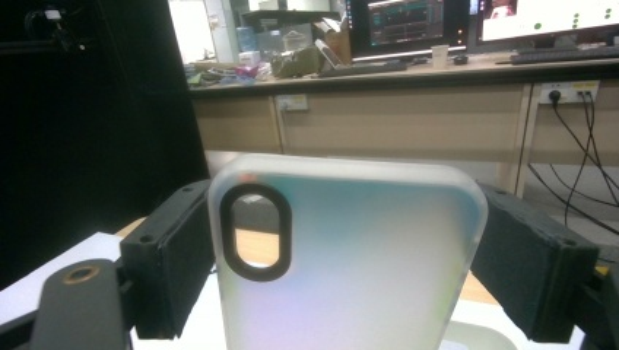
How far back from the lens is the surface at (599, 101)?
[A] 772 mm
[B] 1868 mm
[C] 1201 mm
C

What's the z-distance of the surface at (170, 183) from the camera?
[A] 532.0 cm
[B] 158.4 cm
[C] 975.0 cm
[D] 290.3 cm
B

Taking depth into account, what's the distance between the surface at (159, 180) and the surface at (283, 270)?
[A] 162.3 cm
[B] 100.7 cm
A

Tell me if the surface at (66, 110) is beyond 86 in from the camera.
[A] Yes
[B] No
B

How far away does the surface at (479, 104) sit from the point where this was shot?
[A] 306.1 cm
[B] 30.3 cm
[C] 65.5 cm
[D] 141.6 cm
D

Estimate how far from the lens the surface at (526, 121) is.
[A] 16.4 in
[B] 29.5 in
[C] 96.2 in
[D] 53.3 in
D

